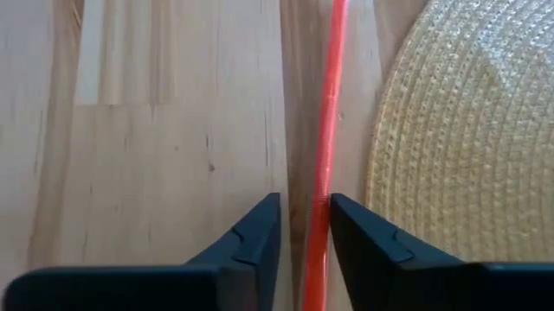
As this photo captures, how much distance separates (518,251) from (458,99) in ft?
0.208

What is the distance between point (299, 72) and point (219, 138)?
43 mm

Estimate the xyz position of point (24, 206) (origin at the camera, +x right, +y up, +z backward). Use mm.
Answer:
(-98, -19, -107)

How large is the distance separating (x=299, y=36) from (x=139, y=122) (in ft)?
0.245

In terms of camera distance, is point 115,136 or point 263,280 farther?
point 115,136

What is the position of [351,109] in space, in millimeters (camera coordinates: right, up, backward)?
(29, 19, -115)

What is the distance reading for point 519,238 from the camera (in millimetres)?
108

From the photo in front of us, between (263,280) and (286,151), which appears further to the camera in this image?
(286,151)

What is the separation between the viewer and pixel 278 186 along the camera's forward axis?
0.361ft

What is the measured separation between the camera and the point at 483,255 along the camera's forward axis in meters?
0.107

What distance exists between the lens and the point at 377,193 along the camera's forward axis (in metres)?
0.109

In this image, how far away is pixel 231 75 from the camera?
0.116m

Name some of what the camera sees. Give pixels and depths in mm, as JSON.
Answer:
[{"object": "long red straw", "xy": [331, 96], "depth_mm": 115}]

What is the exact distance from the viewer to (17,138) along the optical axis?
11.0 cm

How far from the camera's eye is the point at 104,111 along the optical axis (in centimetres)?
11.3

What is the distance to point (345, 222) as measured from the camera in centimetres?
8.5
